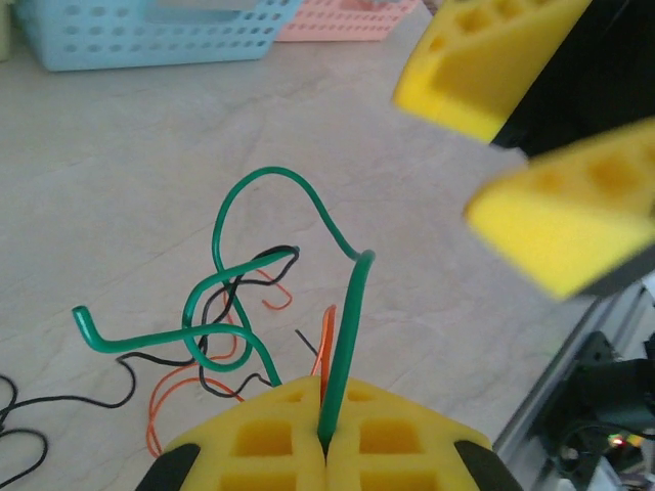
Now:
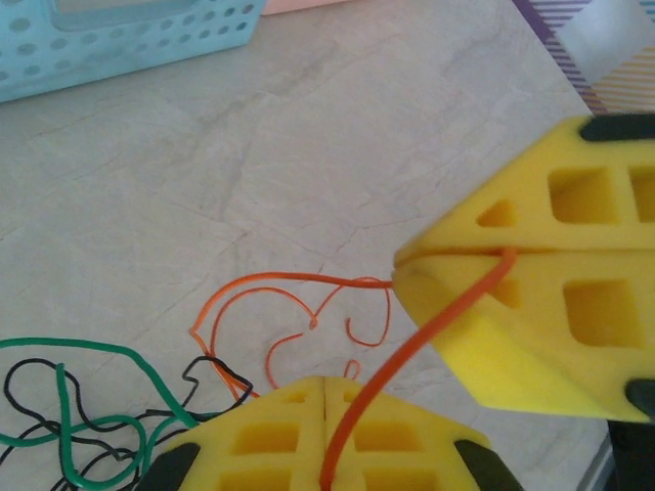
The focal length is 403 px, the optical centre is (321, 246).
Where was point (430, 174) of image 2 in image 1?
[397, 171]
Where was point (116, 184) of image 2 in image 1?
[163, 138]
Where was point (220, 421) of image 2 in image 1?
on the gripper
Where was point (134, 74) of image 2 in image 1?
[179, 66]
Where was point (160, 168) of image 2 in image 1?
[195, 133]
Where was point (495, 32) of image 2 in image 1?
hidden
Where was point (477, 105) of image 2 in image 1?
[435, 129]
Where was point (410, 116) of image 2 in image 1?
[383, 128]
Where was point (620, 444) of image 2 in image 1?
moved
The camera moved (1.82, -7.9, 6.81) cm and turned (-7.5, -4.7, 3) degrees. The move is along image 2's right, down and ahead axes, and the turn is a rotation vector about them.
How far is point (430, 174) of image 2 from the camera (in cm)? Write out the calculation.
In image 1: (397, 171)
Lens distortion: small
Corrected for the turn = (397, 171) rotated by (7.5, 4.7, -3) degrees = (429, 108)
Disparity in y = 108 - 174 = -66 px
Pixels from centre = 108 - 246 = -138 px
Depth = (focal length · move down - pixels from centre · move ahead) / disparity = (403 · (-7.9) - (-138) · 6.81) / (-66) = (-3183.7 - (-939.78)) / (-66) = -2243.92 / (-66) = 34.0 cm
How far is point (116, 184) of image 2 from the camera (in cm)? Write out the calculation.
In image 1: (163, 138)
Lens distortion: small
Corrected for the turn = (163, 138) rotated by (7.5, 4.7, -3) degrees = (187, 91)
Disparity in y = 91 - 184 = -93 px
Pixels from centre = 91 - 246 = -155 px
Depth = (focal length · move down - pixels from centre · move ahead) / disparity = (403 · (-7.9) - (-155) · 6.81) / (-93) = (-3183.7 - (-1055.55)) / (-93) = -2128.15 / (-93) = 22.9 cm
